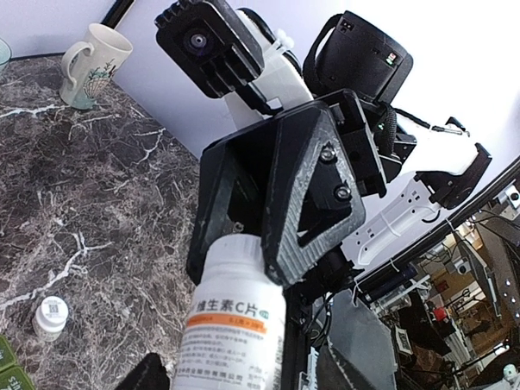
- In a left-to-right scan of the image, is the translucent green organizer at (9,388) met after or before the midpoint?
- before
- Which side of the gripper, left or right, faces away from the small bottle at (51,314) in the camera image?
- right
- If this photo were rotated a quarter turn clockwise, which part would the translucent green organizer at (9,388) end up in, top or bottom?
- top
